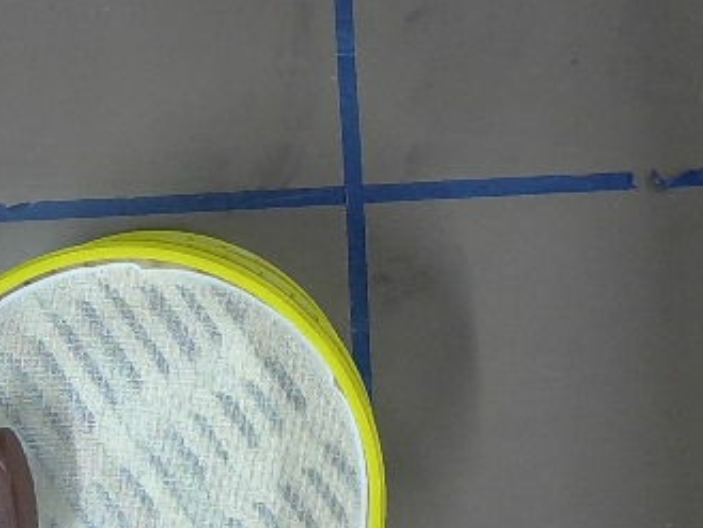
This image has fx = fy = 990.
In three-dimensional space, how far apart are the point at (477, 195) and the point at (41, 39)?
25.3 cm
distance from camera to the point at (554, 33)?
54.3 cm
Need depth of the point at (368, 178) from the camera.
54.1 cm
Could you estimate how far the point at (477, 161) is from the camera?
54.5 cm
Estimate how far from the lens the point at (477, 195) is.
54.6 cm
